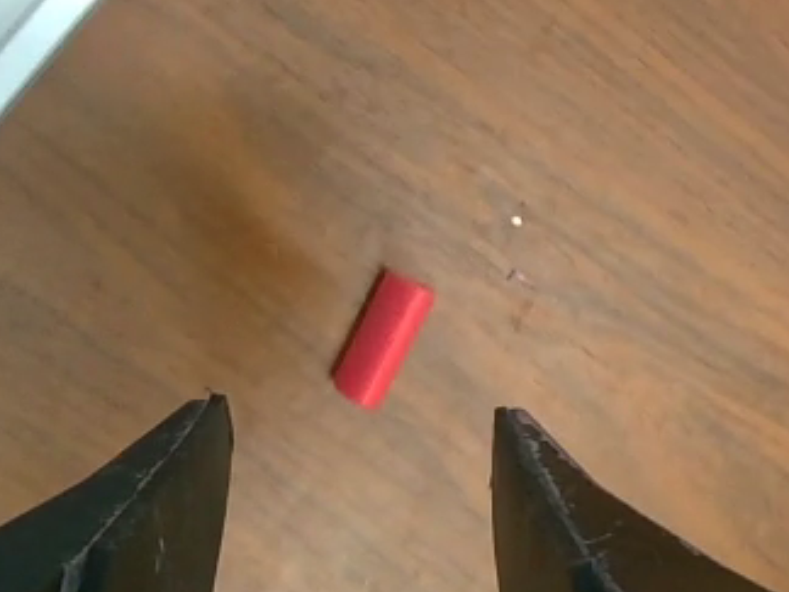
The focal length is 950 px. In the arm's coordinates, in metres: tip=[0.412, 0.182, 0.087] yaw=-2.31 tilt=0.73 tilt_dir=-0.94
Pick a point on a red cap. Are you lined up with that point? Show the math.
Red cap: at (390, 317)
Spot straight below the gripper: (316, 338)
Error right in the picture ≈ 0.017 m
Error up in the picture ≈ 0.006 m
Picture right, in the arm's axes = (cos(yaw), sin(yaw)) = (cos(-2.31), sin(-2.31)) = (-0.674, -0.739)
Picture up, in the arm's axes = (-sin(yaw), cos(yaw)) = (0.739, -0.674)
Move = error right · picture right + error up · picture up = 0.017 · (-0.674, -0.739) + 0.006 · (0.739, -0.674) = (-0.007, -0.017) m
New position = tip + move = (0.412, 0.182) + (-0.007, -0.017) = (0.405, 0.165) m
Length of the move = √((-0.007)² + (-0.017)²) = 0.018 m
Lined up (within 0.02 m)? 0.018 < 0.02, so yes
